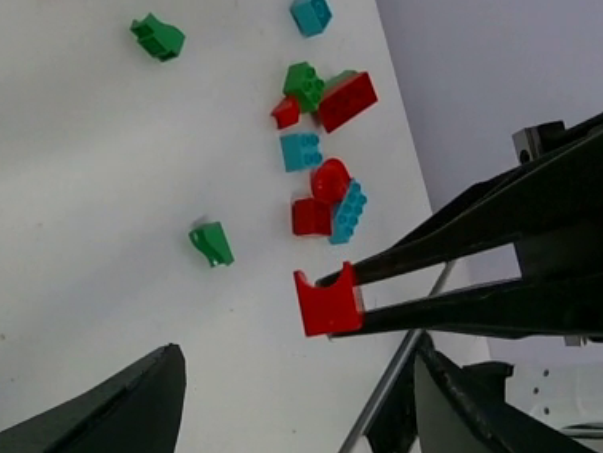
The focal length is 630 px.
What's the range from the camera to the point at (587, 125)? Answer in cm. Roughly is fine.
20 centimetres.
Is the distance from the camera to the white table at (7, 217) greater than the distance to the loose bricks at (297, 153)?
No.
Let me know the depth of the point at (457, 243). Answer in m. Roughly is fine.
0.18 metres.
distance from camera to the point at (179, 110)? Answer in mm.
451 millimetres.
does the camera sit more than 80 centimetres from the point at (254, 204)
No.
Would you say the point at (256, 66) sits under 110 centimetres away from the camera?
Yes.
